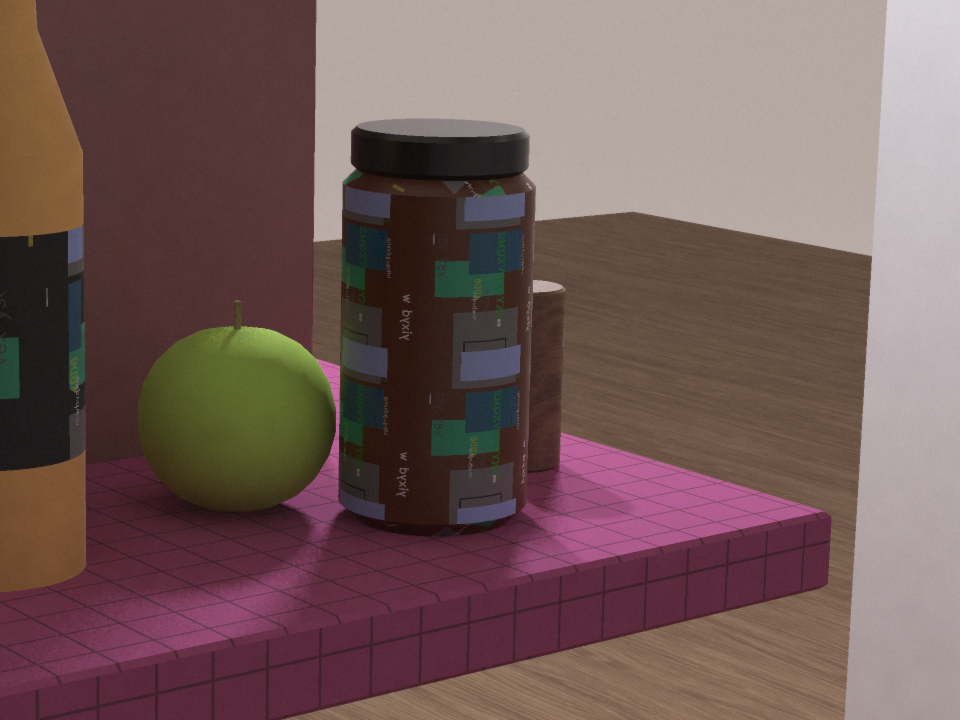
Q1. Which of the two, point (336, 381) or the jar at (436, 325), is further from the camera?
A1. Point (336, 381)

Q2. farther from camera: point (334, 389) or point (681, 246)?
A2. Point (681, 246)

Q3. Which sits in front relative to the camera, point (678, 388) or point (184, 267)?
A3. Point (184, 267)

